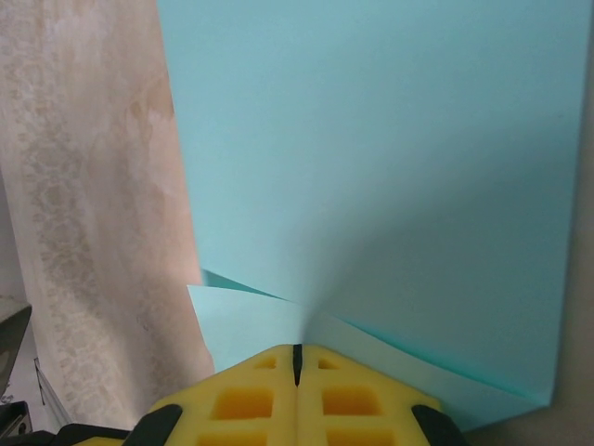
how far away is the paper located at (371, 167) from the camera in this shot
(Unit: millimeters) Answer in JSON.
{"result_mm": 73}
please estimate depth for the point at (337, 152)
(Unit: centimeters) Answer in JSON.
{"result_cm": 7.8}
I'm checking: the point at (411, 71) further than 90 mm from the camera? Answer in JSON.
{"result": false}
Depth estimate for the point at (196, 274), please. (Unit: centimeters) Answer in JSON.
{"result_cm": 13.3}
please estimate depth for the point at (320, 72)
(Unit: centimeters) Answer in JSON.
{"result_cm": 7.7}
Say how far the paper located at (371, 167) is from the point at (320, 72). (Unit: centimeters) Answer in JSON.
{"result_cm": 2.4}
